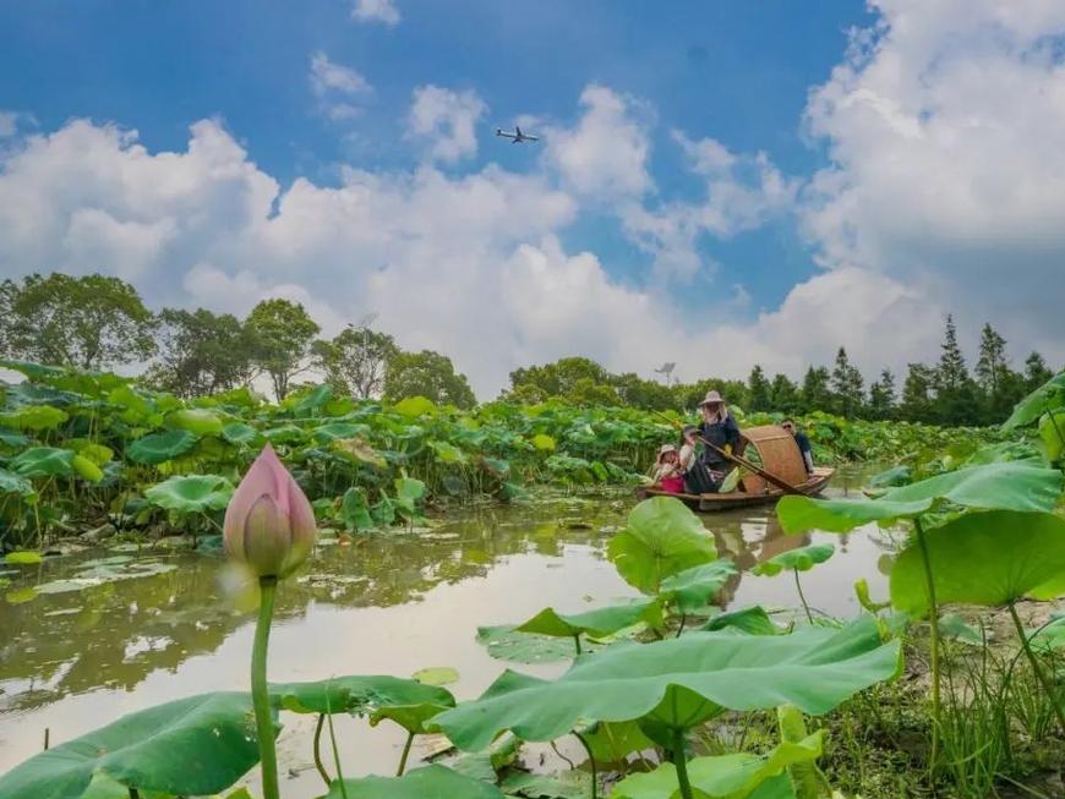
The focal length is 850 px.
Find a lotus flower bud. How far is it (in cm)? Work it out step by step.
Pixel: (269, 520)
Edge pixels: (267, 444), (273, 576)
Apparent size = √((273 - 267)² + (576 - 444)²) = 132 px
Real size ≈ 12.0 cm
Distance from the camera = focal length · real size / apparent size = 850 · 12.0 / 132 = 77.3 cm
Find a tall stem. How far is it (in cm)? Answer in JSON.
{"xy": [268, 732], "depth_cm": 72.0}
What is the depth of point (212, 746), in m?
0.87
